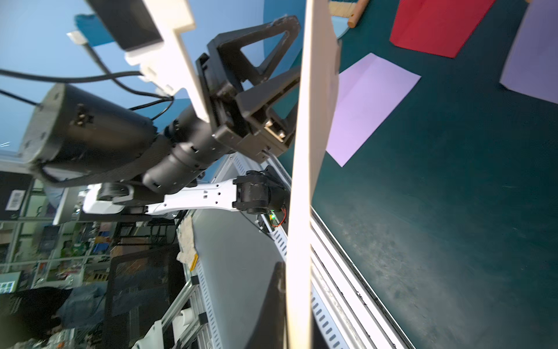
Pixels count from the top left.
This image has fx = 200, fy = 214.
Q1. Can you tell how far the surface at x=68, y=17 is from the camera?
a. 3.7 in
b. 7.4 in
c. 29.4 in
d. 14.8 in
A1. d

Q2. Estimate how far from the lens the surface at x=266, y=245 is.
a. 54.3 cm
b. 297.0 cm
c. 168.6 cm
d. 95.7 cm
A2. a

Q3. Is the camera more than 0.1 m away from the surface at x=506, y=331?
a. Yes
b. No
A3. a

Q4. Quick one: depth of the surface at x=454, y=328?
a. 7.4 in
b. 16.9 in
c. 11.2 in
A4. c

